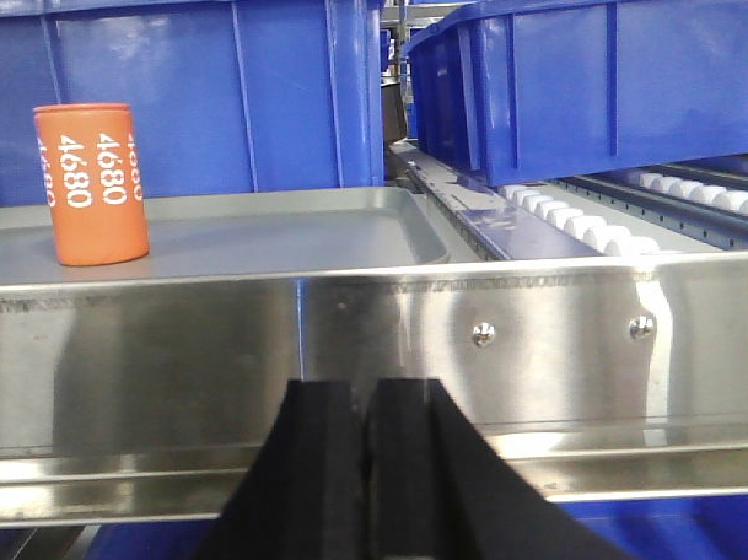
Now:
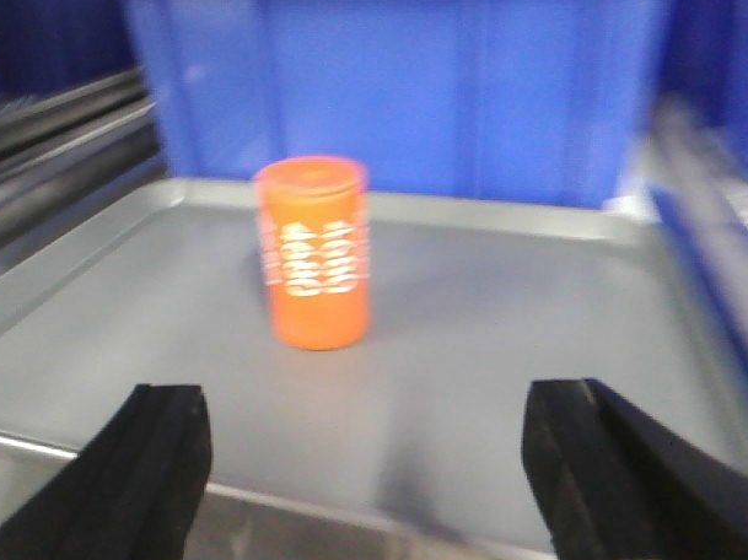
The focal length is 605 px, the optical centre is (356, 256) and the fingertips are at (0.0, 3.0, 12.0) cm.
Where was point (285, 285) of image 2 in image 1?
[60, 202]
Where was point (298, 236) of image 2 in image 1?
[66, 147]
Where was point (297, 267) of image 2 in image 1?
[68, 178]
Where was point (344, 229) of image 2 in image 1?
[111, 142]
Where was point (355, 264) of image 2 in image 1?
[123, 179]
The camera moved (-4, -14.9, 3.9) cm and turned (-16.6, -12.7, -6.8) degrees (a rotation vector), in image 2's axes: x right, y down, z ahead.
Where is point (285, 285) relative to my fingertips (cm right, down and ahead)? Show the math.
Same point in image 1: (60, 202)
Lens distortion: small
Without the rotation = (60, 202) rotated by (16.6, 12.7, 6.8) degrees = (216, -1)
Disparity in y = -1 − 285 = -286 px
Pixels from centre = -1 − 256 = -257 px
Depth = (focal length × move down − pixels from centre × move ahead) ÷ disparity = (605 × (-14.9) − (-257) × 3.9) ÷ (-286) = (-9014.5 − (-1002.3)) ÷ (-286) = -8012.2 ÷ (-286) = 28.0 cm
Right of the camera = (x − centre x) × depth ÷ focal length = (285 − 356) × 28.0 ÷ 605 = -3.3 cm
Down from the camera = (y − centre y) × depth ÷ focal length = (285 − 256) × 28.0 ÷ 605 = 1.3 cm
From the fingertips = (right, down, depth) − fingertips = (-3.3, 1.3, 28.0) − (0.0, 3.0, 12.0) = (-3.3, -1.7, 16.0) cm
Is that point where the fingertips would close? no
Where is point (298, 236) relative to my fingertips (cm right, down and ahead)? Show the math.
Same point in image 1: (66, 147)
Lens distortion: small
Without the rotation = (66, 147) rotated by (16.6, 12.7, 6.8) degrees = (222, -61)
Disparity in y = -61 − 236 = -297 px
Pixels from centre = -61 − 256 = -317 px
Depth = (focal length × move down − pixels from centre × move ahead) ÷ disparity = (605 × (-14.9) − (-317) × 3.9) ÷ (-297) = (-9014.5 − (-1236.3)) ÷ (-297) = -7778.2 ÷ (-297) = 26.2 cm
Right of the camera = (x − centre x) × depth ÷ focal length = (298 − 356) × 26.2 ÷ 605 = -2.5 cm
Down from the camera = (y − centre y) × depth ÷ focal length = (236 − 256) × 26.2 ÷ 605 = -0.9 cm
From the fingertips = (right, down, depth) − fingertips = (-2.5, -0.9, 26.2) − (0.0, 3.0, 12.0) = (-2.5, -3.9, 14.2) cm
Is that point where the fingertips would close? no
